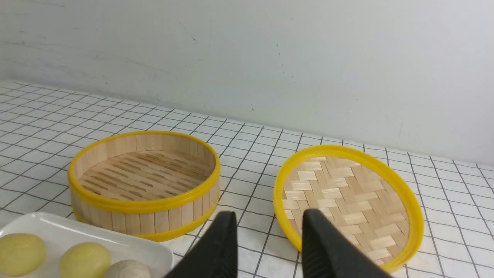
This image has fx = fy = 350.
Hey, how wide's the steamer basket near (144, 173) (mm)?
About 209mm across.
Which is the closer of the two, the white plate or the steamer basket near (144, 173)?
Should be the white plate.
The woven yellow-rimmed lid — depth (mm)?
The woven yellow-rimmed lid sits about 573mm away.
